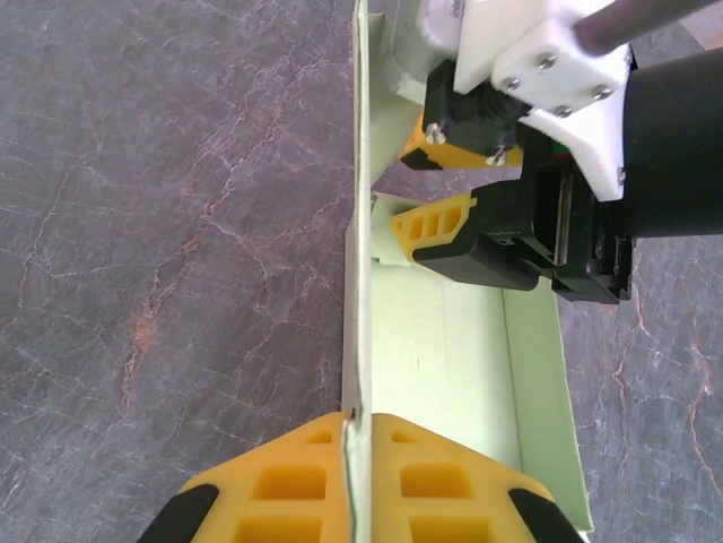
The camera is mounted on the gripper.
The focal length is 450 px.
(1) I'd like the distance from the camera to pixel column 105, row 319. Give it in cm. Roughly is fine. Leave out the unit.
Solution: 19
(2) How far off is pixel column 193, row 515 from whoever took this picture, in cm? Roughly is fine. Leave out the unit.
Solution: 6
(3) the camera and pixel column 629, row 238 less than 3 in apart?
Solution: nope
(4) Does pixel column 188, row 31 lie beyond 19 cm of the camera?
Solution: yep
